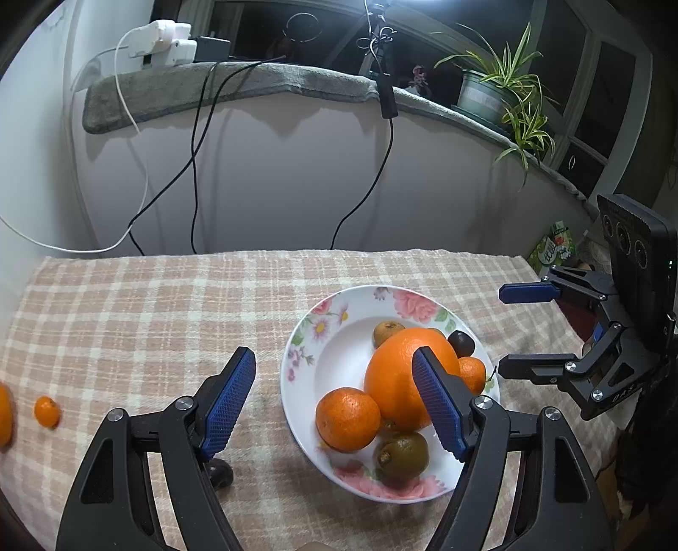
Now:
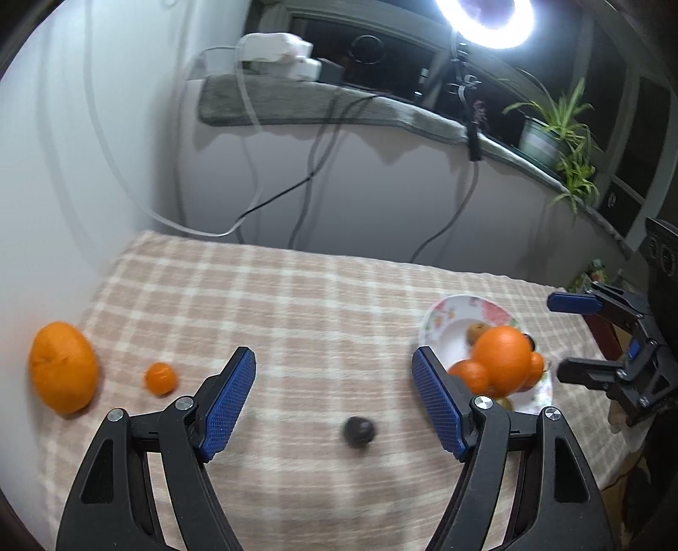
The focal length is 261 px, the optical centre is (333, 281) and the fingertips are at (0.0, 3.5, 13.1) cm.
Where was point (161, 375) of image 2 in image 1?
[45, 409]
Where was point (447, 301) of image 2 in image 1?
[337, 297]
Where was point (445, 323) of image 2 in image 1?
[335, 326]
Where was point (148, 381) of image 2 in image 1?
[36, 415]
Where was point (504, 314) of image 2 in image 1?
[429, 305]
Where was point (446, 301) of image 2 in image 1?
[336, 297]
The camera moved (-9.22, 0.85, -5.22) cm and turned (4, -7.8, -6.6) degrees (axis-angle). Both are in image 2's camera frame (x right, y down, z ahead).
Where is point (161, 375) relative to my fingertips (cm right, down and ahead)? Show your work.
Match in image 1: (45, 409)
Lens distortion: too large to triangulate
Depth ≈ 15.4 cm
Right of the camera ≈ -12.8 cm
Down from the camera ≈ 7.0 cm
From the fingertips = (right, down, depth) − fingertips = (-12.8, 7.0, 15.4) − (0.0, 3.5, 13.1) = (-12.8, 3.5, 2.3) cm
Is that point where the fingertips would close? no
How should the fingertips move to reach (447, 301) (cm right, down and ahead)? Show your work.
Match in image 1: (337, 297)
Lens distortion: too large to triangulate
Depth ≈ 25.8 cm
Right of the camera ≈ 12.0 cm
Down from the camera ≈ 2.1 cm
From the fingertips = (right, down, depth) − fingertips = (12.0, 2.1, 25.8) − (0.0, 3.5, 13.1) = (12.0, -1.4, 12.7) cm
Is that point where the fingertips would close? no
